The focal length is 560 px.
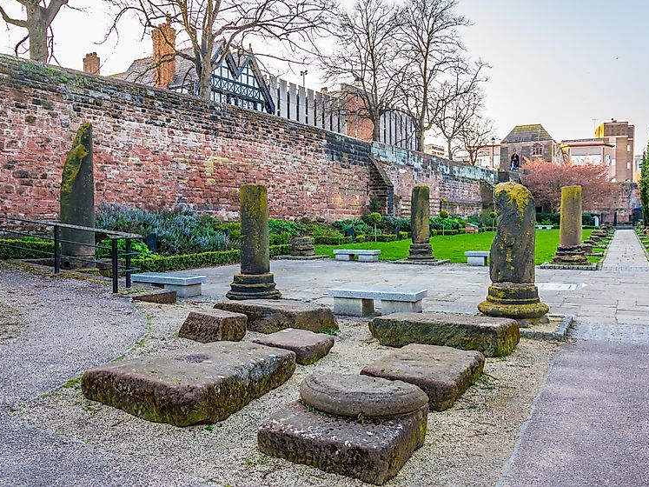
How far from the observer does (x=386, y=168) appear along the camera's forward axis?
26291 mm

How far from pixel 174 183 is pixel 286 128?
19.2 feet

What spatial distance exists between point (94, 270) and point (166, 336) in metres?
4.49

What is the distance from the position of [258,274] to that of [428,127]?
31063 mm

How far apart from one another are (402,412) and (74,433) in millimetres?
1734

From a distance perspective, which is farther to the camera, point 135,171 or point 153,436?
point 135,171

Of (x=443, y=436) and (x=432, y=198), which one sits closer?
(x=443, y=436)

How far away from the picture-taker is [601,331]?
571 cm

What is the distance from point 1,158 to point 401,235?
14.7 metres

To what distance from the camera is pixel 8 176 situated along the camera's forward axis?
11763mm

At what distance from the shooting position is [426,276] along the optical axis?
423 inches

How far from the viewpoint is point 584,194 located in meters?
42.2

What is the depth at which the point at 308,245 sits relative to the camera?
1528 cm

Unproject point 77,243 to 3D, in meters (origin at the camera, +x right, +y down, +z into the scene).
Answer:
(-3.49, 0.01, 7.94)

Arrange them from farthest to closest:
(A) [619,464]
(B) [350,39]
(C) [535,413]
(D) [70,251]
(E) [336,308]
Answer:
(B) [350,39], (D) [70,251], (E) [336,308], (C) [535,413], (A) [619,464]

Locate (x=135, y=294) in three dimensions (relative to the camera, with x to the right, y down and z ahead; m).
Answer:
(-2.45, 0.66, 7.27)

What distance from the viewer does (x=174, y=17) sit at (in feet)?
63.9

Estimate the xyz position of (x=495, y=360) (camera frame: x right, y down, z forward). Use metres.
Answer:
(1.43, 0.98, 4.64)

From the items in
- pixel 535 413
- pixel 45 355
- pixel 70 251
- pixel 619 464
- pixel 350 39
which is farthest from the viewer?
pixel 350 39

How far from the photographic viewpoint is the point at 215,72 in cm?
2709

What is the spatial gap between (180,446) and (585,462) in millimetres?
2022

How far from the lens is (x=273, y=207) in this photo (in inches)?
758

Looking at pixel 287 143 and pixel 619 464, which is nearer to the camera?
pixel 619 464
